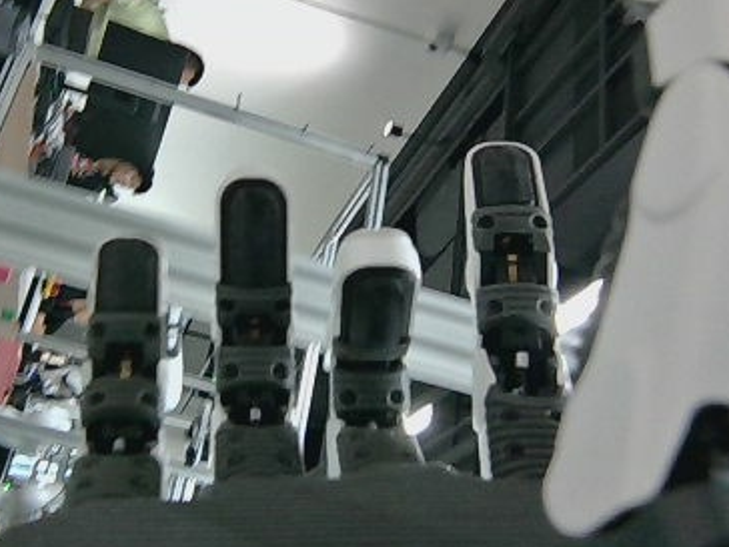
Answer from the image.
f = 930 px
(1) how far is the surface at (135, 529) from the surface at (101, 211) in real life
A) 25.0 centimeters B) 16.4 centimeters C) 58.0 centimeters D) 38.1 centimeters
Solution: C)
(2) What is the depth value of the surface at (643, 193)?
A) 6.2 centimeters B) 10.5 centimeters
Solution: B)
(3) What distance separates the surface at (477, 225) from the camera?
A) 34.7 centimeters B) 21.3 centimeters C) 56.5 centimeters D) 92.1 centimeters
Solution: B)
